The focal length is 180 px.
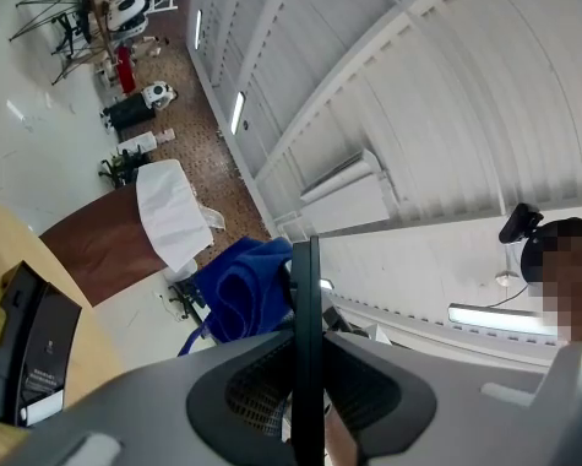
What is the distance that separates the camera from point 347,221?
7.590ft

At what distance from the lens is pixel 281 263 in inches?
6.94

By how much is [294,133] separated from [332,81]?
111.1 cm

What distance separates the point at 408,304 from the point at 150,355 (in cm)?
339.0

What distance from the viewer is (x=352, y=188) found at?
1996 millimetres

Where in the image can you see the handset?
[305,342]

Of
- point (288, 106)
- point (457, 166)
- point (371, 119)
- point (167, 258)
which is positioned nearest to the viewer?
point (167, 258)

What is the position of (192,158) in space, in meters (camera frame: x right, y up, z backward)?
(-2.270, 1.722, -3.920)

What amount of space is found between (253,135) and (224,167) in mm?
997

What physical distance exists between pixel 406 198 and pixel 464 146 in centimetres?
79.7

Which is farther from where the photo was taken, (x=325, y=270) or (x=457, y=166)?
(x=325, y=270)

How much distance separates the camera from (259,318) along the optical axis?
139mm

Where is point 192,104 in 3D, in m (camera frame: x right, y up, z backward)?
(-2.529, 3.276, -3.975)

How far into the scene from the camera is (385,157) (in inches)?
70.21

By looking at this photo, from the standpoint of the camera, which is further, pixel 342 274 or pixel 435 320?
pixel 342 274

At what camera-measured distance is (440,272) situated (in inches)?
67.03

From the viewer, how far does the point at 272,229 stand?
182.47 inches

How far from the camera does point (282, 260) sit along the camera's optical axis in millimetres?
179
